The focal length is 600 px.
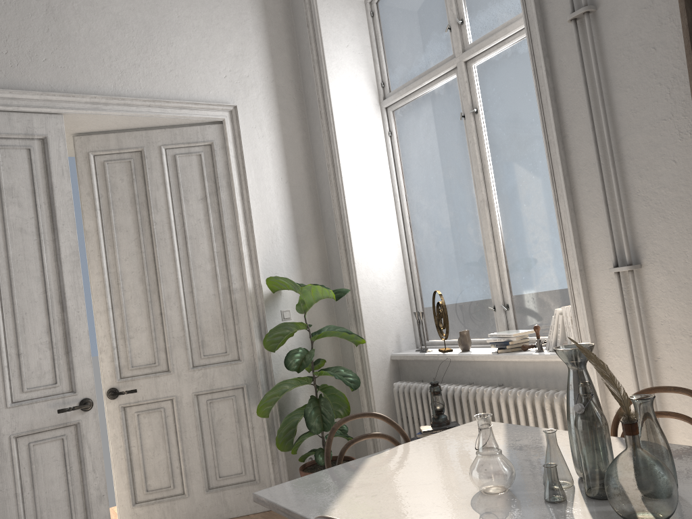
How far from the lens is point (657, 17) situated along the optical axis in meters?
2.44

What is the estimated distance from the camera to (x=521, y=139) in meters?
3.69

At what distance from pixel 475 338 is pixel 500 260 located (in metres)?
0.61

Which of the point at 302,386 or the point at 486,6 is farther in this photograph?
the point at 302,386

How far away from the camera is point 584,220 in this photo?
2801 millimetres

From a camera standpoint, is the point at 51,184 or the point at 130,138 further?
the point at 130,138

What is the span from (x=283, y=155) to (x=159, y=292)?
1392 millimetres

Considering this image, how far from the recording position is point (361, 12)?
4755 millimetres

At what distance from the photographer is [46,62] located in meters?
3.78

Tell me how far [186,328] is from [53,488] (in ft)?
4.15

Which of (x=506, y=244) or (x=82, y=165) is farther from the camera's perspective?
(x=82, y=165)

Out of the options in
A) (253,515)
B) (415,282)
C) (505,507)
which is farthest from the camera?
(415,282)

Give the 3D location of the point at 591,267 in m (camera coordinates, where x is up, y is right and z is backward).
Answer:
(-0.02, 1.14, -2.79)

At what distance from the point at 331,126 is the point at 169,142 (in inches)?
46.5

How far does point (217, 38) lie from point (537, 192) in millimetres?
2585

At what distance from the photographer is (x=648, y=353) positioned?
2598 mm

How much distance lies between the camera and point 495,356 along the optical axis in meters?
3.61

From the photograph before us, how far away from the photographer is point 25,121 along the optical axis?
369 cm

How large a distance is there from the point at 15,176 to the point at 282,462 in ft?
8.40

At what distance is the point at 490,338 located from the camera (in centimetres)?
368

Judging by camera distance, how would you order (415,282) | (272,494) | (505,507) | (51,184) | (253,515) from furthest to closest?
1. (415,282)
2. (253,515)
3. (51,184)
4. (272,494)
5. (505,507)

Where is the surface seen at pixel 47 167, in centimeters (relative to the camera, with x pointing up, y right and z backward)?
(60, -186, -373)

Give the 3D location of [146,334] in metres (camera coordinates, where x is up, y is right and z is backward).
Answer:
(-0.49, -1.40, -4.20)
